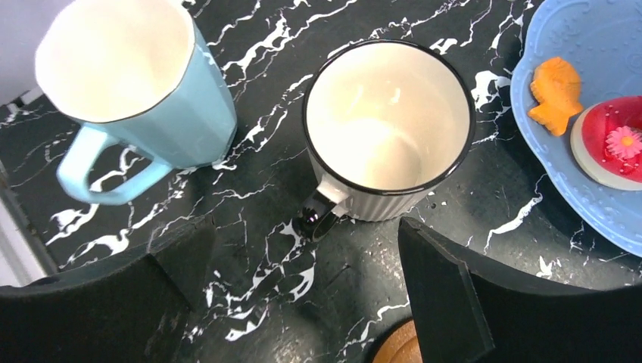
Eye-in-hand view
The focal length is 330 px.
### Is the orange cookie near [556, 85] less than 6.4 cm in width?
Yes

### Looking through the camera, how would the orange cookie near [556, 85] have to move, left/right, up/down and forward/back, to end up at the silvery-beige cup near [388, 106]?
Left 13.6 cm; down 2.6 cm; back 3.9 cm

